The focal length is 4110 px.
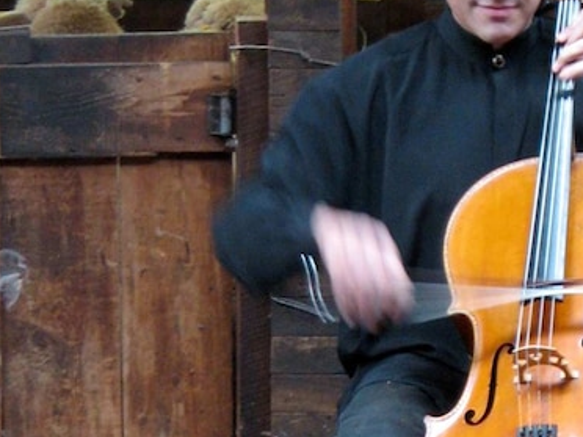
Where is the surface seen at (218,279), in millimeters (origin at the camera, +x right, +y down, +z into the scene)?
(-156, 131, 8823)

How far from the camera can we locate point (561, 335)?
231 inches

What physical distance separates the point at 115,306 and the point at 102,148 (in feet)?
1.16

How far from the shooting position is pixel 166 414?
29.0 feet

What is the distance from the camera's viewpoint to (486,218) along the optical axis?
613 cm

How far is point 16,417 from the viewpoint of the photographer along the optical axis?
28.9 ft

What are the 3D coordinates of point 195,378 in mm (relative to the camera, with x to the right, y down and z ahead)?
(-208, 345, 8860)

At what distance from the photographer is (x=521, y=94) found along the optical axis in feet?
22.3

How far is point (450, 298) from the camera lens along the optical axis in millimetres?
6075

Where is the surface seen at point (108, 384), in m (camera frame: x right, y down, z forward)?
(-0.39, 0.36, 8.84)

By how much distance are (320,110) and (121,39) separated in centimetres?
208

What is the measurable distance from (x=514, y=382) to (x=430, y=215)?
0.86 m

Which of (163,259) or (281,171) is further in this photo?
(163,259)

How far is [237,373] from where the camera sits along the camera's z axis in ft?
28.8

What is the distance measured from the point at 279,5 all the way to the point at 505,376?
108 inches

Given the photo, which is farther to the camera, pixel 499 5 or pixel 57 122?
pixel 57 122

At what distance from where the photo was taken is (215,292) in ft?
29.0

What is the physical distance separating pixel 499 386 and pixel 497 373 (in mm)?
38

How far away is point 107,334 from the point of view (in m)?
8.83

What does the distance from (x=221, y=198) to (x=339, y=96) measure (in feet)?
6.43
